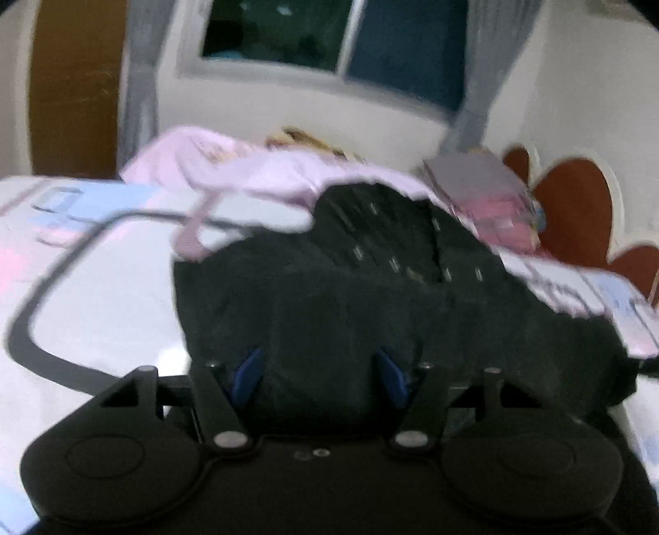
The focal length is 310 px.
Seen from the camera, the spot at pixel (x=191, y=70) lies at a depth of 125 cm.
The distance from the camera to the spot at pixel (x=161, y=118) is 136 cm.
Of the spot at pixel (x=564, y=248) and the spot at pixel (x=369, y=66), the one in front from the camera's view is the spot at pixel (x=564, y=248).
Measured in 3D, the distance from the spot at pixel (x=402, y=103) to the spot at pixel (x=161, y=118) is 134 cm.
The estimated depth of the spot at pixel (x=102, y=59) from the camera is 100 cm.
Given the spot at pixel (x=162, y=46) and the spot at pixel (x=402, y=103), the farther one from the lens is the spot at pixel (x=402, y=103).
